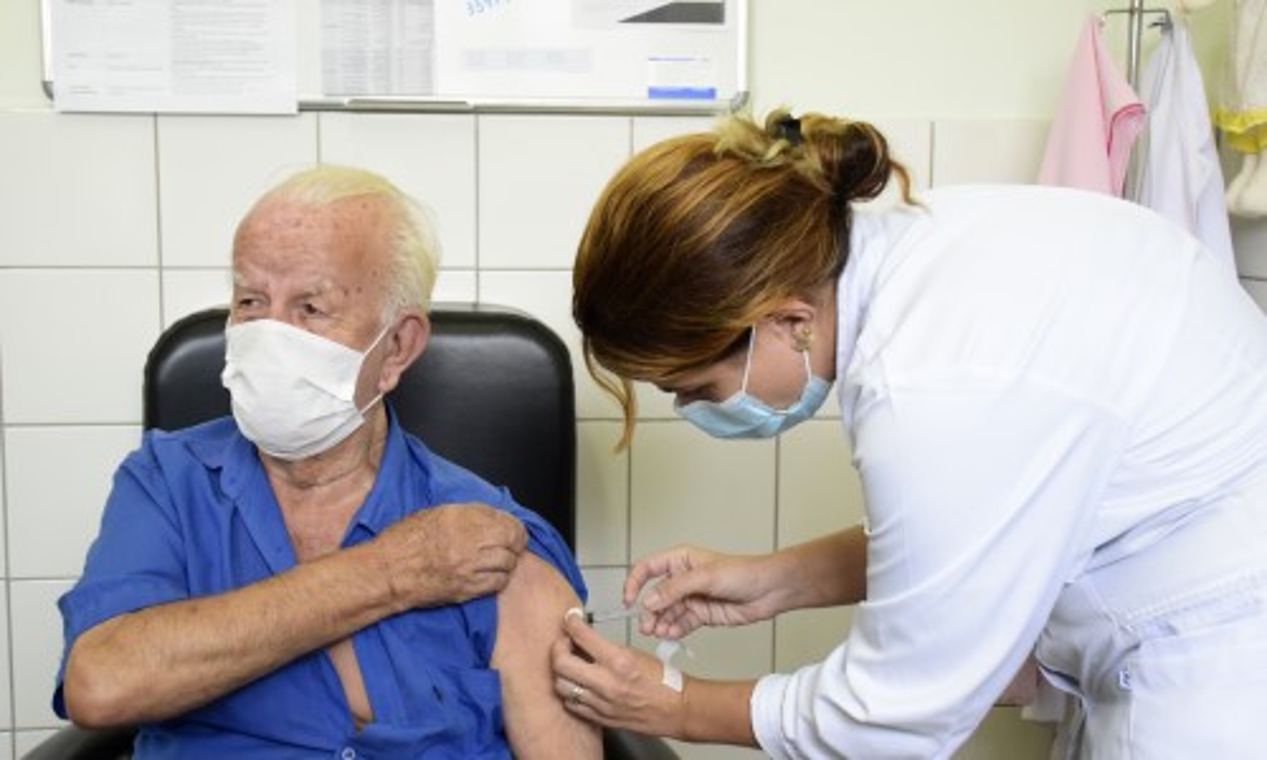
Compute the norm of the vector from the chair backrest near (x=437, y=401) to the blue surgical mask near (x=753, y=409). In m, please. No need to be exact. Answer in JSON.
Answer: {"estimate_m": 0.6}
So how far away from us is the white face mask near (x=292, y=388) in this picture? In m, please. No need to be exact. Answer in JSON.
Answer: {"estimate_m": 2.0}
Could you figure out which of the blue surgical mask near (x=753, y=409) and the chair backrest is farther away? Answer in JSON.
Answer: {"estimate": "chair backrest"}
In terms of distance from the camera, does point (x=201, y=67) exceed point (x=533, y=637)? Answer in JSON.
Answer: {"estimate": true}
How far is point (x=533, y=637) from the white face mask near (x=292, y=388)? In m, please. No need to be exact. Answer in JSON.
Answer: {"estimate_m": 0.4}
